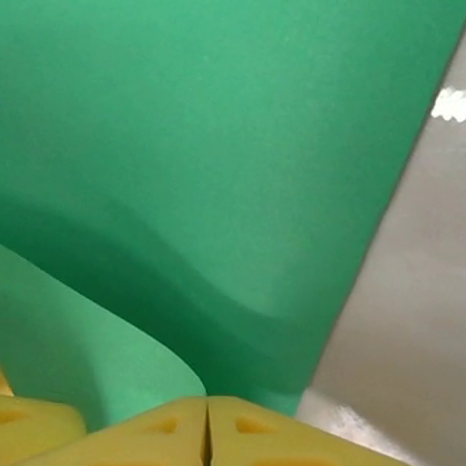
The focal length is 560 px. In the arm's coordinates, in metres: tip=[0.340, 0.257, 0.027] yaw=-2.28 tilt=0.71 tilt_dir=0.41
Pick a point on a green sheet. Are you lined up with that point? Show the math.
Green sheet: pixel (207, 47)
Where the gripper would land if it went straight down: (263, 385)
Gap right in the picture ≈ -0.010 m
Gap up in the picture ≈ 0.062 m
Picture right, in the arm's axes = (cos(yaw), sin(yaw)) = (cos(-2.28), sin(-2.28)) = (-0.651, -0.759)
Picture up, in the arm's axes = (-sin(yaw), cos(yaw)) = (0.759, -0.651)
Move = gap right × picture right + gap up × picture up = -0.010 × (-0.651, -0.759) + 0.062 × (0.759, -0.651) = (0.054, -0.033) m
New position = tip + move = (0.340, 0.257) + (0.054, -0.033) = (0.394, 0.224) m
Length of the move = √(0.054² + (-0.033)²) = 0.063 m
Lined up (within 0.02 m)? 0.063 ≥ 0.02, so no
